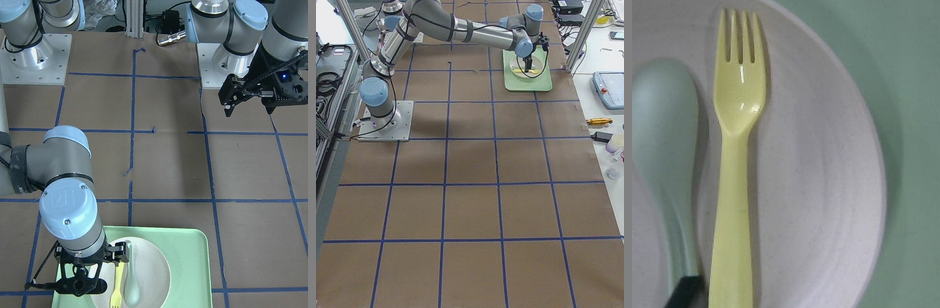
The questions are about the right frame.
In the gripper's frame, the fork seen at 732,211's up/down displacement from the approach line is 1.2 cm up.
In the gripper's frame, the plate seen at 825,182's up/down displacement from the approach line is 2.5 cm up.
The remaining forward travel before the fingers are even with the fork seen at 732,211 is 5.3 cm.
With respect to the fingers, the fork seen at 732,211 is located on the left.
